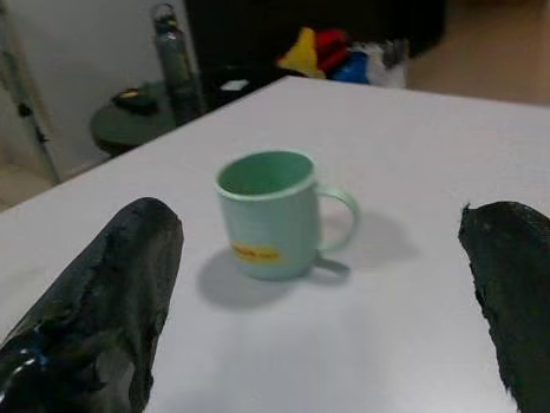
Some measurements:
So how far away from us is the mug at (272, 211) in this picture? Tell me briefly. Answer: The camera is separated from the mug at (272, 211) by 31.1 cm.
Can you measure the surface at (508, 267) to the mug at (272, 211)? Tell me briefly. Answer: As the crow flies, the surface at (508, 267) to the mug at (272, 211) is 23.4 cm.
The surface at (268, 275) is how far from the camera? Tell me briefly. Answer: The camera sees the surface at (268, 275) at a depth of 34.9 cm.
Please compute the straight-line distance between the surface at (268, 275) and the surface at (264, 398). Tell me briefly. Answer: distance from the surface at (268, 275) to the surface at (264, 398) is roughly 9.2 cm
